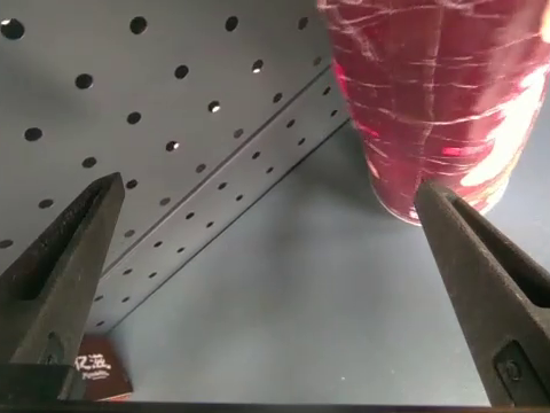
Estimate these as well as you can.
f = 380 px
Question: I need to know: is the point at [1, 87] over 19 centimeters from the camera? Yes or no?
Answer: no

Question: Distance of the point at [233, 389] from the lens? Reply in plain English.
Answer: The point at [233, 389] lies at roughly 21 centimeters from the camera.

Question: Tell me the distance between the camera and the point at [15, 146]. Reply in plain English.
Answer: The scene depth at the point at [15, 146] is 11 centimeters.

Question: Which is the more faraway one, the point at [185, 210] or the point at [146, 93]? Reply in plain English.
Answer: In this photo, of the point at [185, 210] and the point at [146, 93], the more distant one is the point at [185, 210].

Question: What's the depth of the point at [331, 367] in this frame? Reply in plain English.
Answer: In this image, the depth of the point at [331, 367] is roughly 20 centimeters.

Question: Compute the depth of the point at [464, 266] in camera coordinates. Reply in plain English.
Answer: Along the camera's viewing axis, the point at [464, 266] is 10 centimeters out.

